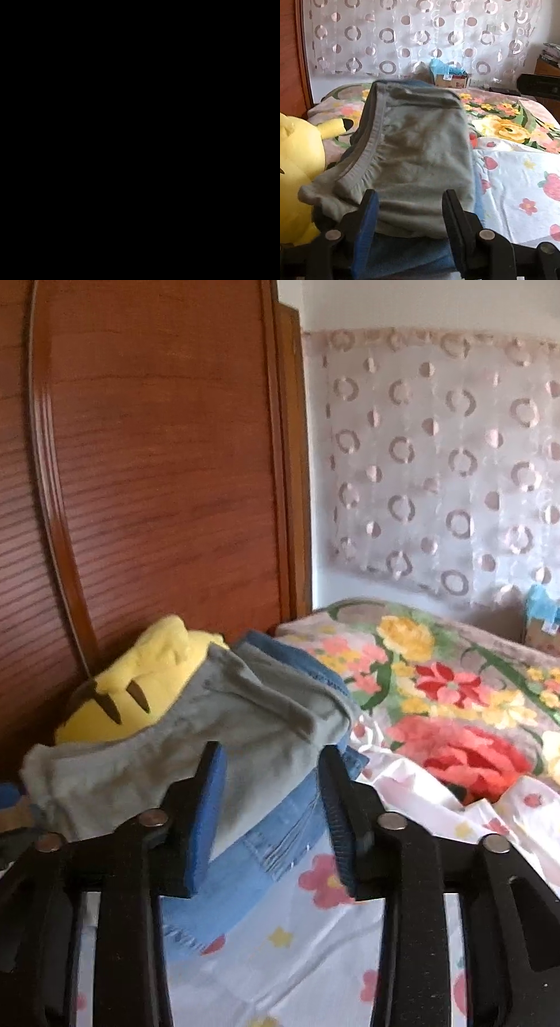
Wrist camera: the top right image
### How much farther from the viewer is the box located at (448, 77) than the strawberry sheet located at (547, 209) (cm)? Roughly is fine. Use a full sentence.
The depth offset of the box located at (448, 77) relative to the strawberry sheet located at (547, 209) is 149cm.

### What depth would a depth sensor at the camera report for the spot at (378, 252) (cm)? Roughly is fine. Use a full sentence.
From where the picture was taken, the spot at (378, 252) is about 15cm away.

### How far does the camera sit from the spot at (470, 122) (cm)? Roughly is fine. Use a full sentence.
The range from the camera to the spot at (470, 122) is 105cm.

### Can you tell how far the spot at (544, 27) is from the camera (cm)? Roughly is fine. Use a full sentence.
The camera is separated from the spot at (544, 27) by 165cm.

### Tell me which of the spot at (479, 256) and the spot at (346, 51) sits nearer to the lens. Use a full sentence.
When the spot at (479, 256) and the spot at (346, 51) are compared by distance to the camera, the closer is the spot at (479, 256).

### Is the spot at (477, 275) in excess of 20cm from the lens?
no

